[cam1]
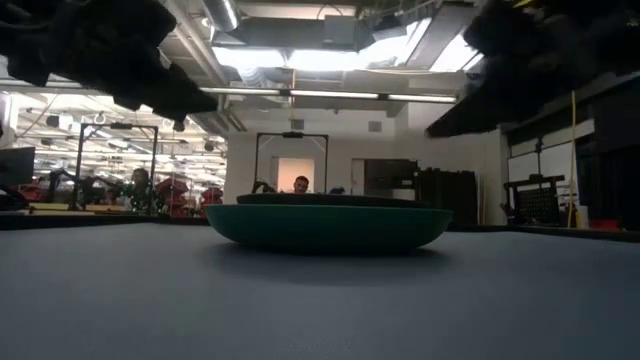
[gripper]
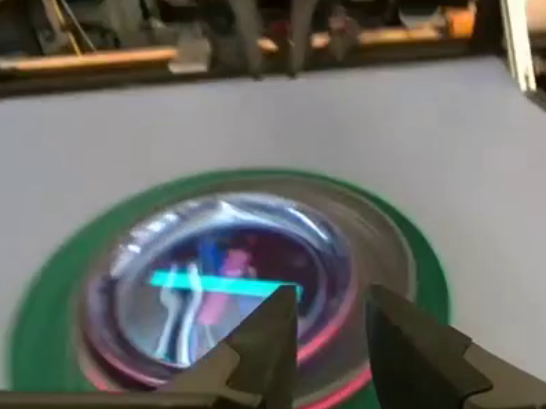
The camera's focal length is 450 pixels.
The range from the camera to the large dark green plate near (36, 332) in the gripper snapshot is 25.2 cm.
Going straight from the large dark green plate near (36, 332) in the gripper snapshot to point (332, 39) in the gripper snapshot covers 54.9 cm.
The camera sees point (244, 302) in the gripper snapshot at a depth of 26.7 cm.
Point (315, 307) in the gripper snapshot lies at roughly 25.1 cm from the camera.
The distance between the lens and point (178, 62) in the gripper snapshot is 64.9 cm.
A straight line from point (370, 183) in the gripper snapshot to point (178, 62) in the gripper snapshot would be 37.4 cm long.
